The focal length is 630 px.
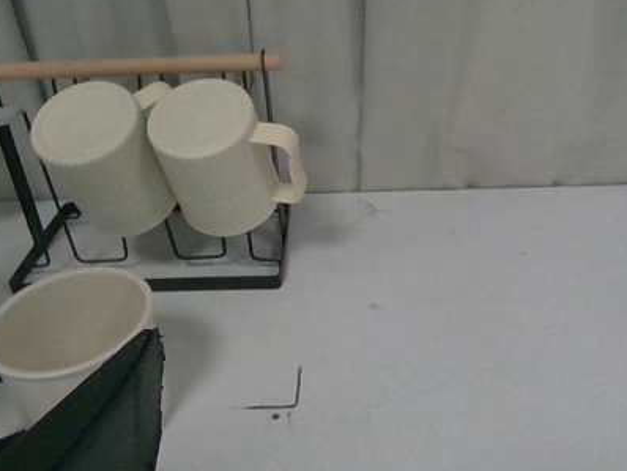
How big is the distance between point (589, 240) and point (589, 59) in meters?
0.164

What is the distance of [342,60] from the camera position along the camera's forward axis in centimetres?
54.6

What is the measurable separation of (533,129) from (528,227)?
0.309 feet

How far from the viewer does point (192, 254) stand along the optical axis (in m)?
0.562

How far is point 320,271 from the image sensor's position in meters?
0.548

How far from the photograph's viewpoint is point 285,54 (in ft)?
1.780

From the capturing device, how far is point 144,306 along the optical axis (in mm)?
388

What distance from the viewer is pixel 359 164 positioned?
0.623 m

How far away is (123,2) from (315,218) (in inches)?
10.22

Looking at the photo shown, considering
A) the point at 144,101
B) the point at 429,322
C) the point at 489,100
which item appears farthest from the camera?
the point at 489,100

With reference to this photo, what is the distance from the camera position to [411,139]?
599mm

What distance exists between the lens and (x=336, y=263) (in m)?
0.555

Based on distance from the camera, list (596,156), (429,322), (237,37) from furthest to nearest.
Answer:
(596,156) → (237,37) → (429,322)

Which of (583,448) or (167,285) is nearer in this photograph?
(583,448)

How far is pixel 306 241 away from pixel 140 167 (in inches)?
7.33

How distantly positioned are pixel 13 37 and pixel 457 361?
459 mm

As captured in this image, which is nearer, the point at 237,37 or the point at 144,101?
the point at 144,101

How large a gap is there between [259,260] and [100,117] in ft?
0.602

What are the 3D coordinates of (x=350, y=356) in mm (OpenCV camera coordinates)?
(27, 88, 463)

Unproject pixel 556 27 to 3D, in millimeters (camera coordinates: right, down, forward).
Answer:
(210, -179, 519)

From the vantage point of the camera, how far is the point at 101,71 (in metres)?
0.488

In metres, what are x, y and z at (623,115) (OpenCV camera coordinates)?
(0.293, -0.113, 0.572)

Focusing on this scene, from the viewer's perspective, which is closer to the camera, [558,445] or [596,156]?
[558,445]
